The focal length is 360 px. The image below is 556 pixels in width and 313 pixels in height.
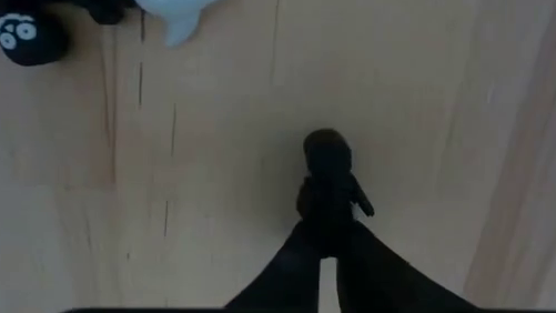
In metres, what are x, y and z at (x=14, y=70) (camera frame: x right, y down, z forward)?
(-0.064, -0.021, 0.090)

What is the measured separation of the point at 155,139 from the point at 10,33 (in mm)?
37

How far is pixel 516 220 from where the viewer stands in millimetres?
102

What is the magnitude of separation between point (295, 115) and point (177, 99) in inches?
1.19

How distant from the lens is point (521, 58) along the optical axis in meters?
0.089

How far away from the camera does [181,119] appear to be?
0.093 m

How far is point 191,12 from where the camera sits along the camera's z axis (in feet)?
0.268

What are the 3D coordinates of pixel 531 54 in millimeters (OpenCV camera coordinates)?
(63, -25, 89)

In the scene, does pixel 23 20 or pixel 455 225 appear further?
pixel 455 225

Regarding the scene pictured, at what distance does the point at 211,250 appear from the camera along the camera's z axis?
100mm

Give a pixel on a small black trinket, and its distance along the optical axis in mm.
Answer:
(326,160), 90 mm

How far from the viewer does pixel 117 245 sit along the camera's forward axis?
103 millimetres

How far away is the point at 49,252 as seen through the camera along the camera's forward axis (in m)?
0.104

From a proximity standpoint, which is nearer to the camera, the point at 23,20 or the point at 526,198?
the point at 23,20

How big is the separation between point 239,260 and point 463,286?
0.230 ft

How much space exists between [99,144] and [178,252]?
0.117 feet

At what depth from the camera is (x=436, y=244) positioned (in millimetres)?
104
